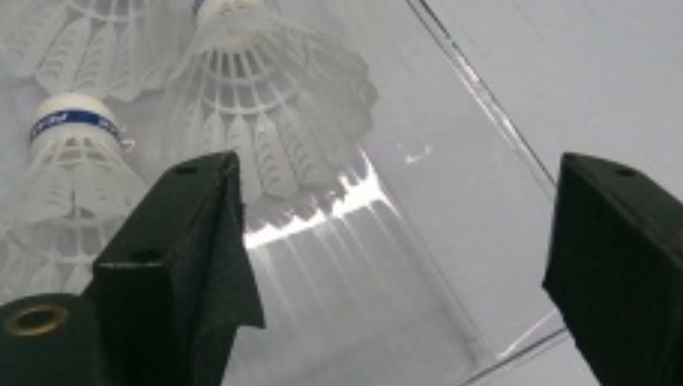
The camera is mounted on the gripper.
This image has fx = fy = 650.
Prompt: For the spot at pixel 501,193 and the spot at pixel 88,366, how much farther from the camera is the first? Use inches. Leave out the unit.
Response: 6.5

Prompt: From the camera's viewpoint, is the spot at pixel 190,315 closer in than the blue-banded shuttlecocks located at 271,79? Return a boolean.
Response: True

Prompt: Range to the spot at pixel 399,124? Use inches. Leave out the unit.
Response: 9.5

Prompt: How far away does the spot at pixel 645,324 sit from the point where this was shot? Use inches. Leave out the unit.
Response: 3.3

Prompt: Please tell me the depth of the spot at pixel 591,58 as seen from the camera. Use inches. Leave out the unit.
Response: 10.7

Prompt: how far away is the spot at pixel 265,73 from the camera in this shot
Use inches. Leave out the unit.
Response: 8.9

